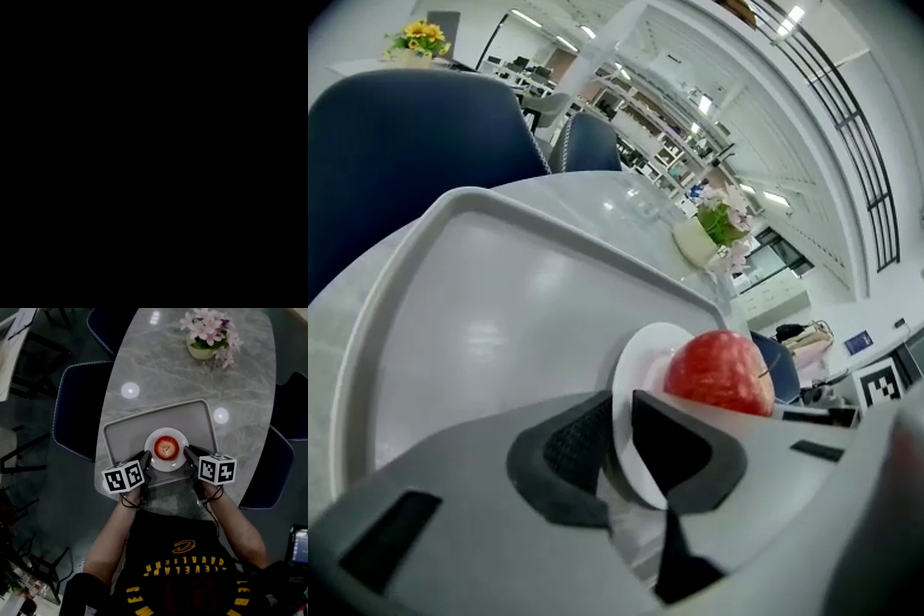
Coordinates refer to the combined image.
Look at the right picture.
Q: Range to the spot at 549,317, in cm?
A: Somewhere near 11.8 cm.
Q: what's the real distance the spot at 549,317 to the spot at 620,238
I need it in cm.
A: approx 19.3 cm
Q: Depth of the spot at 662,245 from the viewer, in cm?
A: About 36.2 cm.
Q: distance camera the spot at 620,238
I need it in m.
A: That's 0.265 m.
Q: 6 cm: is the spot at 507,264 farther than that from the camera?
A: yes
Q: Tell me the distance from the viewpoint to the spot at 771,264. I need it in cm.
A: Looks like 376.4 cm.
